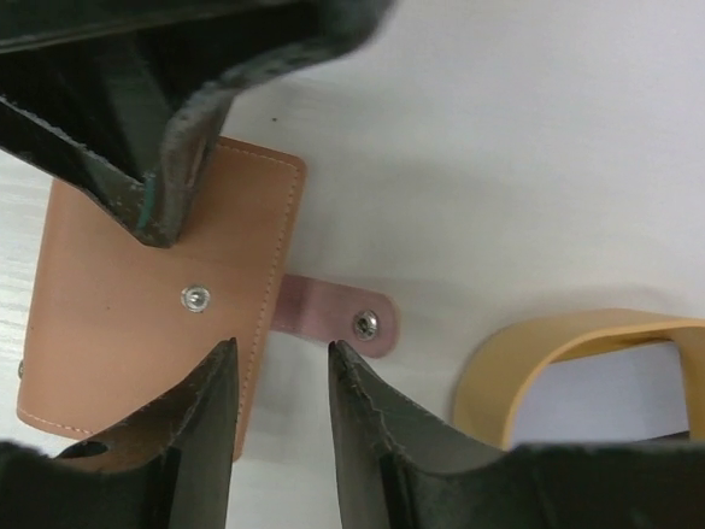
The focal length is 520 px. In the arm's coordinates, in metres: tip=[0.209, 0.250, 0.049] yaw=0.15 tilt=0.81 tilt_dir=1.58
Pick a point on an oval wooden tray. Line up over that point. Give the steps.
Oval wooden tray: pixel (610, 324)
Spot straight below the gripper: (273, 336)
Offset right in the picture ≈ 0.105 m
Offset up in the picture ≈ 0.005 m
Picture right, in the arm's axes = (cos(yaw), sin(yaw)) = (cos(0.15), sin(0.15)) = (0.989, 0.149)
Picture up, in the arm's axes = (-sin(yaw), cos(yaw)) = (-0.149, 0.989)
Move = offset right × picture right + offset up × picture up = 0.105 × (0.989, 0.149) + 0.005 × (-0.149, 0.989) = (0.103, 0.021) m
Goal = tip + move = (0.209, 0.250) + (0.103, 0.021) = (0.312, 0.271) m
Distance to move = √(0.103² + 0.021²) = 0.105 m
Lined up to begin with (within 0.02 m)? 0.105 ≥ 0.02, so no
